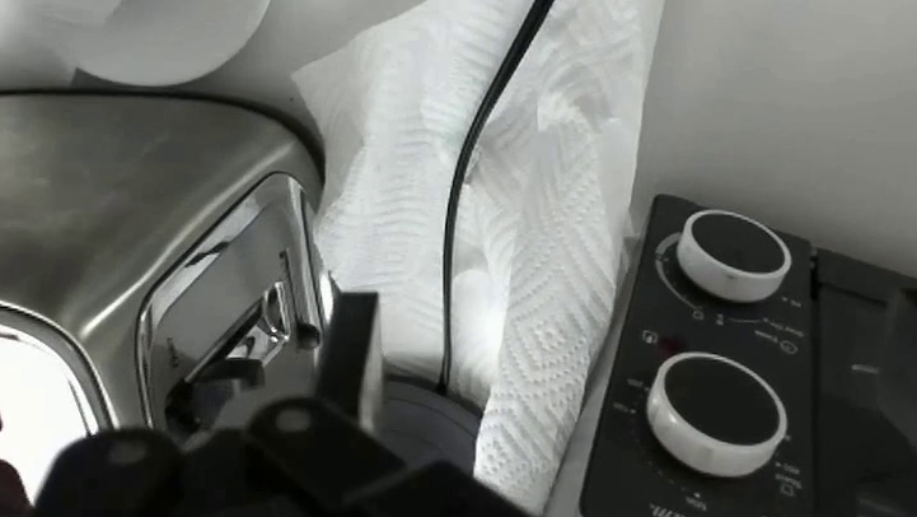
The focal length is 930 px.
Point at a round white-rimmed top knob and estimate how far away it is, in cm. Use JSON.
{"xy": [717, 415], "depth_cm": 28.6}
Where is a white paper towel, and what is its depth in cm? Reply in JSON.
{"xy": [394, 91], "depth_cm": 41.4}
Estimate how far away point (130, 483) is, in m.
0.10
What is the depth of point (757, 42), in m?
0.40
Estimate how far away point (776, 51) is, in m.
0.40
